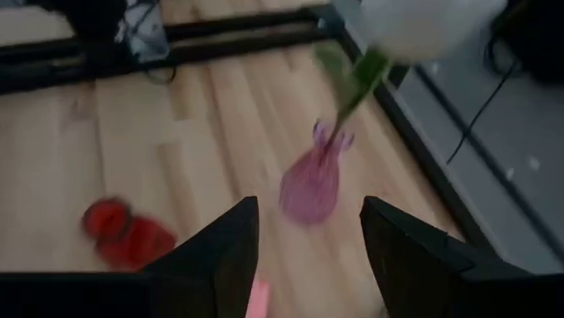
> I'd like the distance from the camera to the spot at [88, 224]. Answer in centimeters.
Maybe 23.0 cm.
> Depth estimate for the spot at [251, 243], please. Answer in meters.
It's about 0.088 m away.
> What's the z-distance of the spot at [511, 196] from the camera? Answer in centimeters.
The depth is 141.2 cm.
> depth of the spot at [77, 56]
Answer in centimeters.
I'd estimate 42.9 cm.
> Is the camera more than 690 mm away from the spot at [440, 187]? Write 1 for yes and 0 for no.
0
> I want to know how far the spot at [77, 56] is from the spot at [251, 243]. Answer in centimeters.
I get 46.9 cm.
